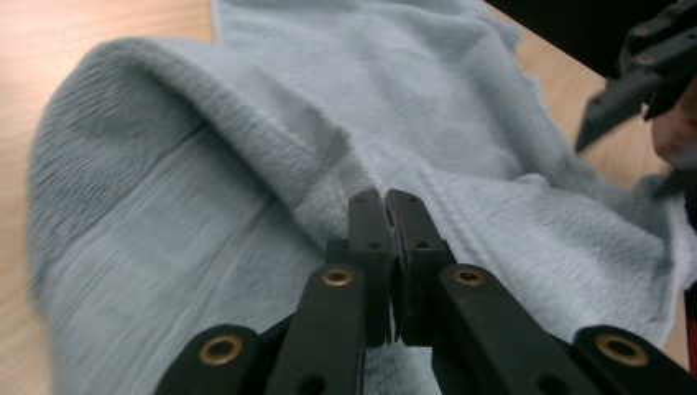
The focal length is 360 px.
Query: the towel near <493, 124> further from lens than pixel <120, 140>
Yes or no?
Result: yes
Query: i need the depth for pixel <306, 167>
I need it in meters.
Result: 0.139 meters
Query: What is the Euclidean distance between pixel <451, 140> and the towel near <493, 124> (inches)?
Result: 1.8 inches
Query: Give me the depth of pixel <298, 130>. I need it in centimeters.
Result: 15.0 centimeters
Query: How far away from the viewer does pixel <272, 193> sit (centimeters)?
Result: 16.2 centimeters
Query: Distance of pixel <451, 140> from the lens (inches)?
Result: 9.5 inches
